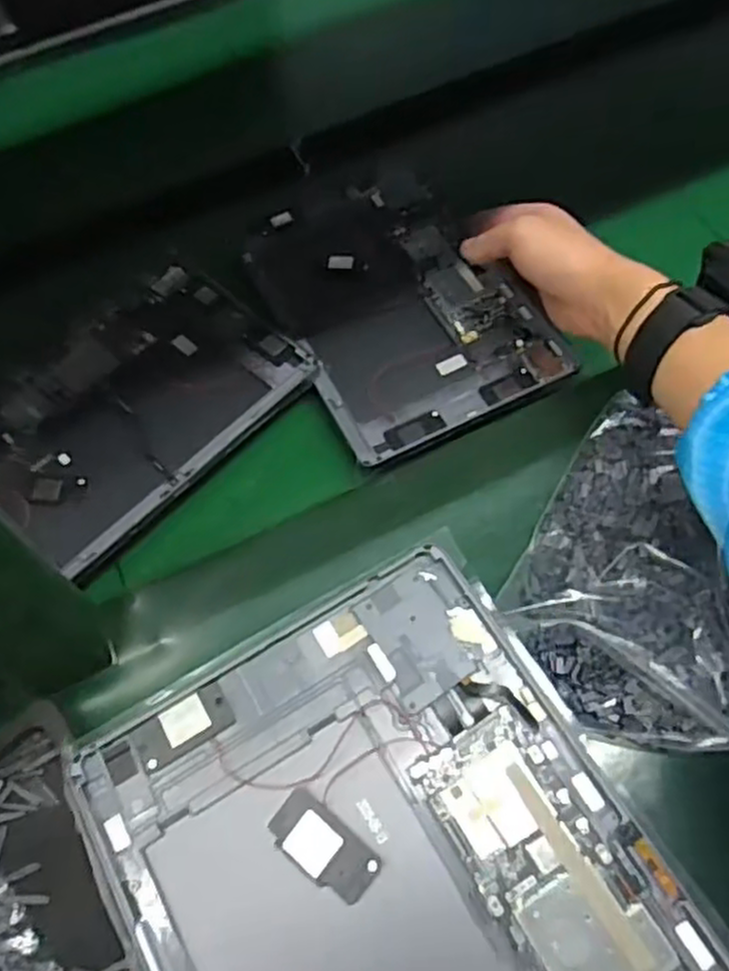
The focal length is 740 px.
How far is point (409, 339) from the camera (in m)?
0.54
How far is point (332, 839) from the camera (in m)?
0.26
